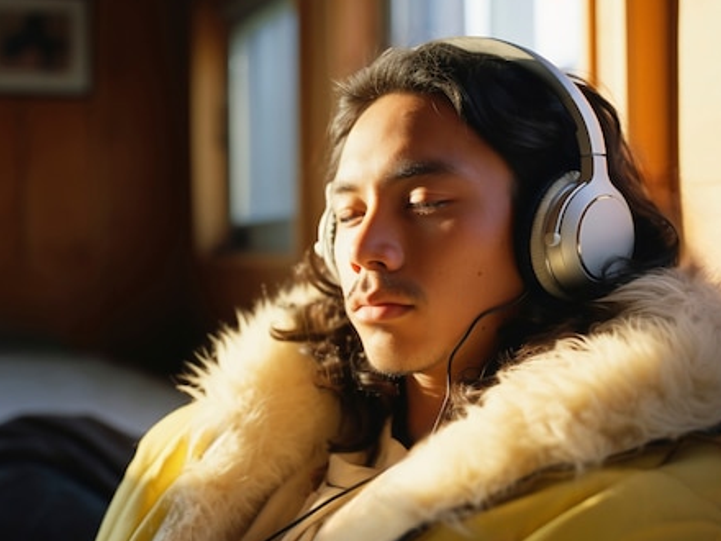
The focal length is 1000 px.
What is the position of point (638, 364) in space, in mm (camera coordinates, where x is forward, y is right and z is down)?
(727, 198, 67)

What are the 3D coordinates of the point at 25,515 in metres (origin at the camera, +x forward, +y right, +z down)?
(1.36, -0.46, 0.34)

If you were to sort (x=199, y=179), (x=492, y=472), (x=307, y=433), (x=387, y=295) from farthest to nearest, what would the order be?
(x=199, y=179) > (x=307, y=433) > (x=387, y=295) > (x=492, y=472)

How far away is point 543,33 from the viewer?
5.40ft

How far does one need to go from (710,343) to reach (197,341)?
131 inches

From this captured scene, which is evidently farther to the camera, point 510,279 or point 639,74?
point 639,74

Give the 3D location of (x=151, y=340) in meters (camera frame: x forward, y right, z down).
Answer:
(4.07, -0.85, 0.28)

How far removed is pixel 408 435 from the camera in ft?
3.31

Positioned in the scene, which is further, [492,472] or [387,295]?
[387,295]

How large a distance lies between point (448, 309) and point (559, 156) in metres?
0.18

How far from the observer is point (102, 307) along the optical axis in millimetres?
4029

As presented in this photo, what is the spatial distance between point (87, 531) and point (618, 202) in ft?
2.88

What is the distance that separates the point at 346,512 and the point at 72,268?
11.1ft

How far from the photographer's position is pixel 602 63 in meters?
1.21

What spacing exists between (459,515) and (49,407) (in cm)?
189

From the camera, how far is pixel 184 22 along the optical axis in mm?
4017

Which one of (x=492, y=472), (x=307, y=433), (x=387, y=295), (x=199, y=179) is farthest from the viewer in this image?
(x=199, y=179)

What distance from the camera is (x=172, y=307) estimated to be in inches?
161

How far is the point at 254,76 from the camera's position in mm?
3535

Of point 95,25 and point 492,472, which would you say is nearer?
point 492,472

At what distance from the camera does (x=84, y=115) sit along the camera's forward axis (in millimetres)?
3977

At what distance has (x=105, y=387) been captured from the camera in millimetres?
2693

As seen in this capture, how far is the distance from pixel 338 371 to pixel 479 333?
20 cm
